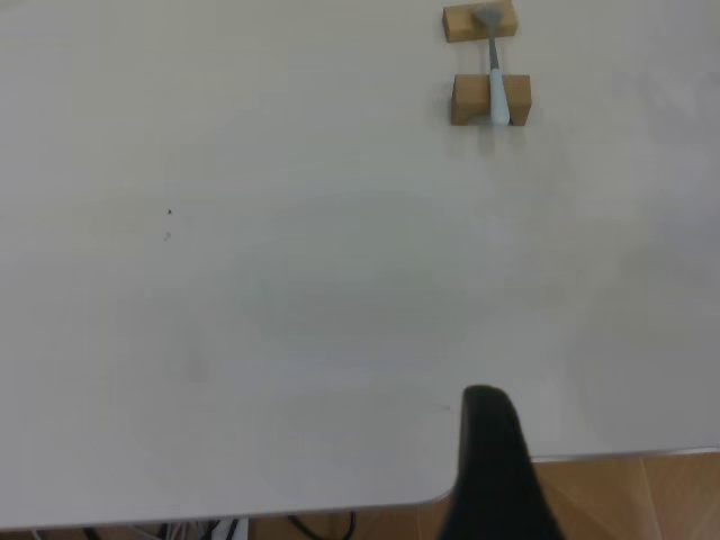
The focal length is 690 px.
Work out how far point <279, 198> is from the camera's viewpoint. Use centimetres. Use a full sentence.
The estimated depth of point <279, 198> from the camera is 55.7 cm.

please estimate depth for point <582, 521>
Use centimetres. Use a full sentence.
From the viewpoint of this photo, point <582, 521> is 139.0 cm away.

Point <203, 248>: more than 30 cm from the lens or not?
yep

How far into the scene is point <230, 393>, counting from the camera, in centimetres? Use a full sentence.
Point <230, 393> sits 48.5 cm from the camera.

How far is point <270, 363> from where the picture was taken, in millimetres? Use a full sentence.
The distance between the lens and point <270, 363> is 494 mm.

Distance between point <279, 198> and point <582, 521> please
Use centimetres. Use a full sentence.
Taking depth into account, point <279, 198> and point <582, 521> are 111.7 cm apart.

